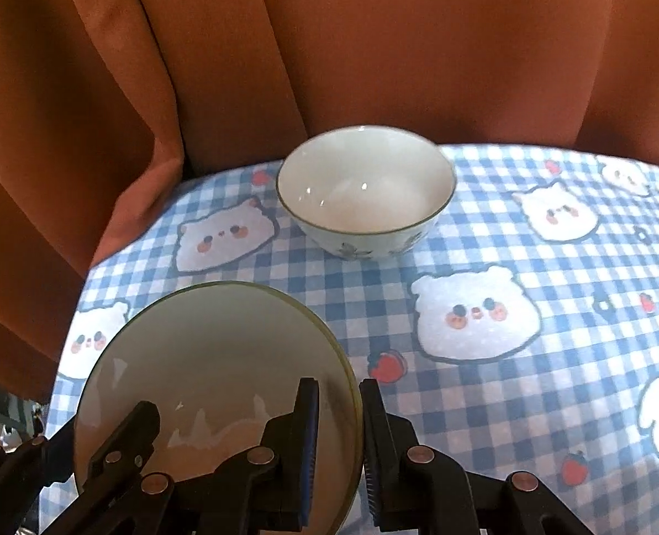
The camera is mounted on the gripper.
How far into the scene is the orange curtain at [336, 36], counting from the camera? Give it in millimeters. 252 mm or so.
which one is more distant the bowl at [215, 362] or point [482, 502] That's the bowl at [215, 362].
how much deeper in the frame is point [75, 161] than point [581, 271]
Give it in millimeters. by 70 mm
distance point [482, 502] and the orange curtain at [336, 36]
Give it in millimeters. About 325 mm, straight-line.
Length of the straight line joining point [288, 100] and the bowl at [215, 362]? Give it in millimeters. They're about 256 mm apart.
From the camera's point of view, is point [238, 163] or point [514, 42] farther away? The more distant is point [238, 163].
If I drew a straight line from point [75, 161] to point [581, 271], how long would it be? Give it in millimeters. Close to 549 mm.
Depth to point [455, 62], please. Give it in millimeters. I'd say 274 mm.
